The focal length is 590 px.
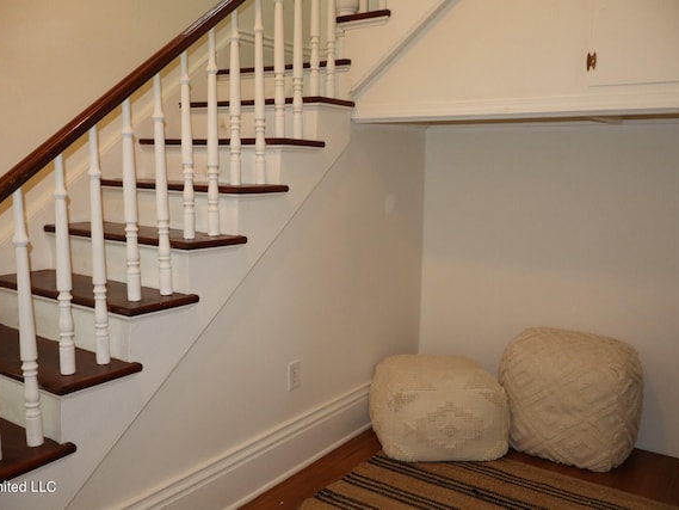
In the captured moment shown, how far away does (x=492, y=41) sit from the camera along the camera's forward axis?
2323mm

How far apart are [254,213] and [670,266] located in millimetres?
1972

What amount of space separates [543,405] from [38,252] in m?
2.36

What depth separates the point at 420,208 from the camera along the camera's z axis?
3452 millimetres

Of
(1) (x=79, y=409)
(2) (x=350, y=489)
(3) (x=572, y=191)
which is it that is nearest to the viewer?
(1) (x=79, y=409)

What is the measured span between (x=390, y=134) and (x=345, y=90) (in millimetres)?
499

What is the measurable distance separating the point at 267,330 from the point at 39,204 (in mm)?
1127

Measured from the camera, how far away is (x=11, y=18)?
7.69 ft

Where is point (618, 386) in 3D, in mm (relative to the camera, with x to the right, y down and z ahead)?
(1216, 572, 2585)

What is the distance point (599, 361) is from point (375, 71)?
1.62 metres

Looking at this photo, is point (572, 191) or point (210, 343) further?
point (572, 191)

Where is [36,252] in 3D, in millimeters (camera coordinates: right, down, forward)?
(-1315, -10, 2539)

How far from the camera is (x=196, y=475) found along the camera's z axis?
7.26 feet

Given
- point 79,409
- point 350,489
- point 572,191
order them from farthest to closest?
point 572,191, point 350,489, point 79,409

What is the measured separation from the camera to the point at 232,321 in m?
2.30

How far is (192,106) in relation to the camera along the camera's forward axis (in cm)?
290

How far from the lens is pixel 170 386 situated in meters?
2.10

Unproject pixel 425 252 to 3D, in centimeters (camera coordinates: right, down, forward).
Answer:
(51, -1, 351)

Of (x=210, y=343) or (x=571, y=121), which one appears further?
(x=571, y=121)

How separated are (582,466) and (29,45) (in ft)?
9.89

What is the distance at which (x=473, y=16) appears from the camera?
2359 millimetres

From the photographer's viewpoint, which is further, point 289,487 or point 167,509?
point 289,487

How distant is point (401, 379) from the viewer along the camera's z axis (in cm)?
278
